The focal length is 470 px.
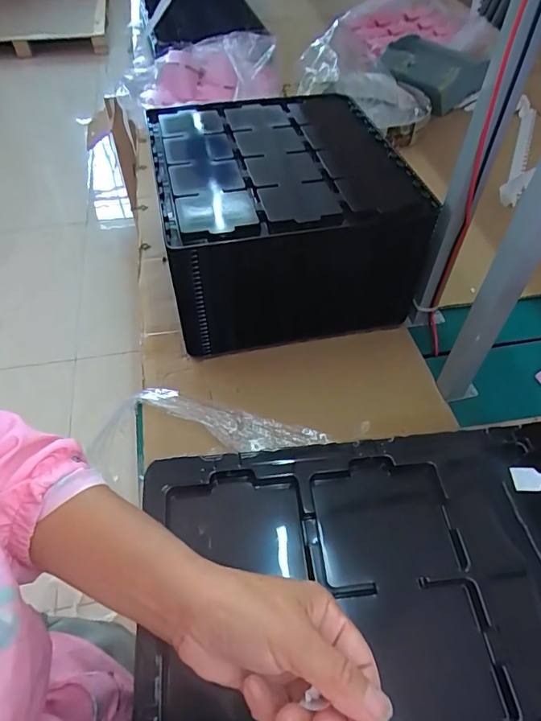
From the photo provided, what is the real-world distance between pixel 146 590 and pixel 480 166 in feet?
1.842

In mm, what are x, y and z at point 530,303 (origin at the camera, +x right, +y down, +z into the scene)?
(438, -96, 799)

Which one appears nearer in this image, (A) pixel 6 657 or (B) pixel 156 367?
(A) pixel 6 657

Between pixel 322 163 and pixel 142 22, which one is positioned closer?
pixel 322 163

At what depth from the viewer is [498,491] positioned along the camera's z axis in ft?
1.172

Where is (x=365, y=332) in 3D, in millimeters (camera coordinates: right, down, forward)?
(143, -42, 716)

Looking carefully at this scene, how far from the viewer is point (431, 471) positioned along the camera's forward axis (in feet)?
1.181

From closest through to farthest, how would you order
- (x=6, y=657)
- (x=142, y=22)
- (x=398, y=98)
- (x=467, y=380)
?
(x=6, y=657)
(x=467, y=380)
(x=398, y=98)
(x=142, y=22)

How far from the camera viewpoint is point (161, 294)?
2.544 ft

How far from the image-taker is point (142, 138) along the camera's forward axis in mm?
1105

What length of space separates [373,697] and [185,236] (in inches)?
18.47

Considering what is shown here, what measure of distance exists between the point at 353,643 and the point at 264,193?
52.4cm

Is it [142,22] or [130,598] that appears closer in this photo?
[130,598]

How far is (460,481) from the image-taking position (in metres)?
0.358

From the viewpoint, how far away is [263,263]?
0.583 m

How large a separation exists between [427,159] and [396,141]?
0.401ft

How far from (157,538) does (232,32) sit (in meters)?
1.444

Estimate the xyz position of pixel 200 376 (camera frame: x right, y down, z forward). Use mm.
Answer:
(-100, 24, 680)

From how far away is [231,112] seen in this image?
790 millimetres

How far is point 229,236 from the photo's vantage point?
543mm

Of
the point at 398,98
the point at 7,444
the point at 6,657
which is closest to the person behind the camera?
the point at 6,657

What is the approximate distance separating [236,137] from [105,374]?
110.7cm

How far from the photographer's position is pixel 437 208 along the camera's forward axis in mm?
620
